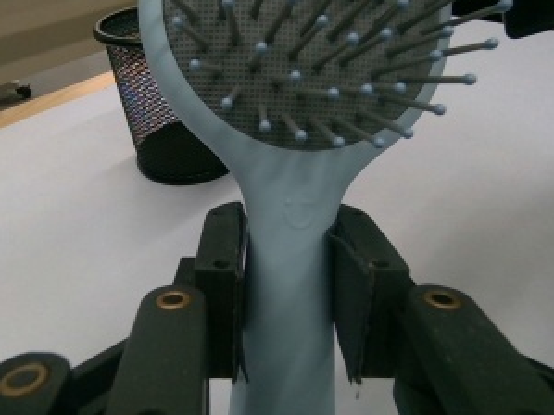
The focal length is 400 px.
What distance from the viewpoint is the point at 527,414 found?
0.161 ft

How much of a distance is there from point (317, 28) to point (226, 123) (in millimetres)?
25

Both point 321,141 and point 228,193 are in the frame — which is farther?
point 228,193

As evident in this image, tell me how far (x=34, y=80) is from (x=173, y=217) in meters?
1.993

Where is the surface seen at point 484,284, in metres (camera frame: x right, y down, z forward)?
(0.101, 0.038, 0.205)

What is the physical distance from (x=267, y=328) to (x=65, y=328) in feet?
0.485

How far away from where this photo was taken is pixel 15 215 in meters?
0.255

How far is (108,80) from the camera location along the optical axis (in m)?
0.463

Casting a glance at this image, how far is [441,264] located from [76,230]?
0.213 m

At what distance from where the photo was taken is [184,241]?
232 millimetres

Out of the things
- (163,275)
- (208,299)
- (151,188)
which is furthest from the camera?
(151,188)

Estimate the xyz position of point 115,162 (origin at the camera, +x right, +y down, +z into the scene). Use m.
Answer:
(-0.124, -0.035, 0.300)

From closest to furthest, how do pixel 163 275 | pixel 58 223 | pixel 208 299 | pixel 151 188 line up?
pixel 208 299
pixel 163 275
pixel 58 223
pixel 151 188

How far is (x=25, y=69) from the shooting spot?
4.020 feet

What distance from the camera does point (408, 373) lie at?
7.2cm

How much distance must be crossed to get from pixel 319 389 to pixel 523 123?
312 mm

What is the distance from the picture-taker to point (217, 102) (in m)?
0.081

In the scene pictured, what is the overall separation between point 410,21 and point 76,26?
1487 millimetres

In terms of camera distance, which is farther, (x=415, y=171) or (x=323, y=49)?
(x=415, y=171)

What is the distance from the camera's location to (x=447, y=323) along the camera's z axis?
0.065 m

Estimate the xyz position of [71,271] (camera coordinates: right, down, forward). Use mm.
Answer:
(-116, 36, 216)

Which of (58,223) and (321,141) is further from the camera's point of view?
(58,223)

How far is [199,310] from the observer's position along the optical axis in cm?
6.7
